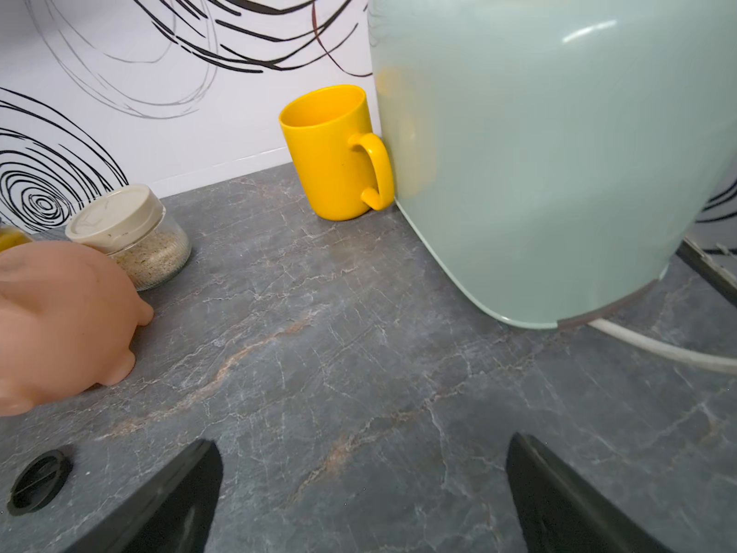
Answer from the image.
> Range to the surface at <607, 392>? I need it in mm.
About 176 mm.
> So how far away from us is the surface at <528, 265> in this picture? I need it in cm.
It's about 16.6 cm away.
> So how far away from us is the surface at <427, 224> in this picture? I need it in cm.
Roughly 23.4 cm.
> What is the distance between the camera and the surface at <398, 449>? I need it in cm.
I'd estimate 18.0 cm.
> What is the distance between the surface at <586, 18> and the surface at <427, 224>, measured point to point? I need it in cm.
About 14.4 cm apart.
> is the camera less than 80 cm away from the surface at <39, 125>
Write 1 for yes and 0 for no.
1
